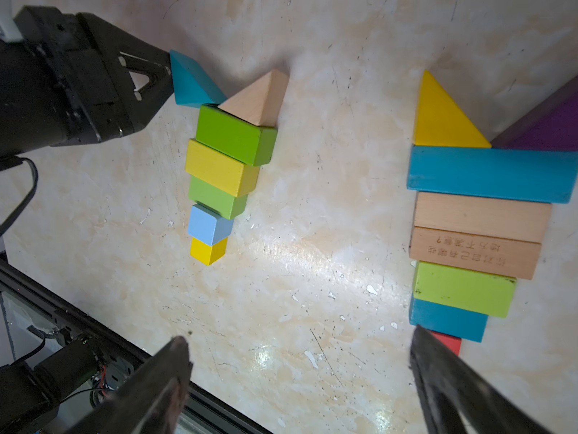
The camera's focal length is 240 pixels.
Input: What's the camera's distance to pixel (104, 58), in mm?
Output: 160
Input: Report the depth value at pixel (388, 246). (Unit: mm)
Output: 202
Input: What's nearer the camera in this picture, pixel (58, 241) or pixel (309, 199)?
Output: pixel (309, 199)
Input: Is the camera more than 100 millimeters away from pixel (114, 415)?
Output: no
Input: Give the depth of pixel (106, 321) relative to the camera. (Unit: mm)
Output: 411
